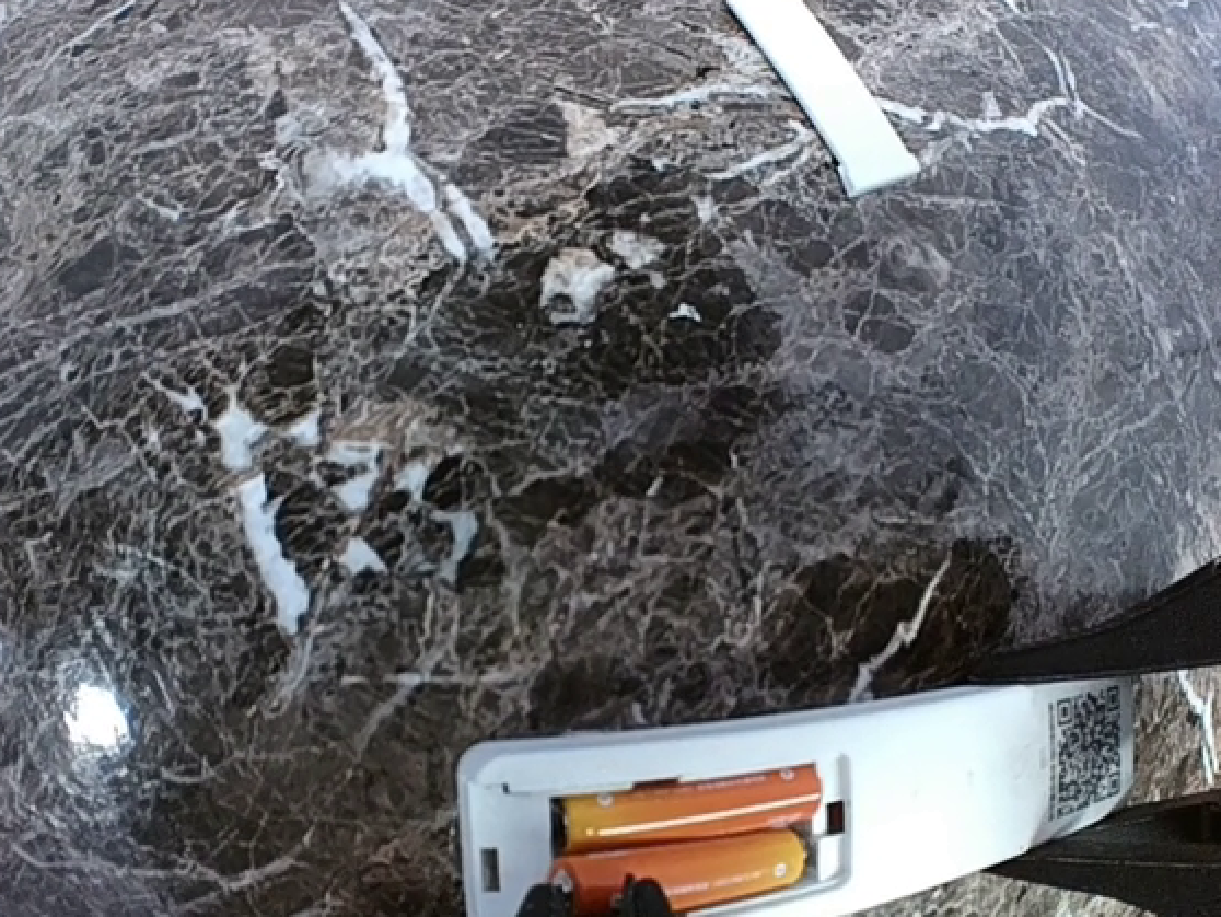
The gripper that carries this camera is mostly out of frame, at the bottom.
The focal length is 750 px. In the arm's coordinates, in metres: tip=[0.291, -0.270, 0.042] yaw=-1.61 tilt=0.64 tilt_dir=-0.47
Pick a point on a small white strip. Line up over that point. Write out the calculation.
Small white strip: at (823, 82)
Spot straight below the gripper: (586, 899)
Gap right in the picture ≈ 0.071 m
Gap up in the picture ≈ 0.168 m
Picture right, in the arm's axes = (cos(yaw), sin(yaw)) = (cos(-1.61), sin(-1.61)) = (-0.039, -0.999)
Picture up, in the arm's axes = (-sin(yaw), cos(yaw)) = (0.999, -0.039)
Move = gap right × picture right + gap up × picture up = 0.071 × (-0.039, -0.999) + 0.168 × (0.999, -0.039) = (0.165, -0.077) m
Target = tip + move = (0.291, -0.270) + (0.165, -0.077) = (0.456, -0.347) m
Length of the move = √(0.165² + (-0.077)²) = 0.182 m
Lined up before the move (within 0.02 m)? 0.182 ≥ 0.02, so no
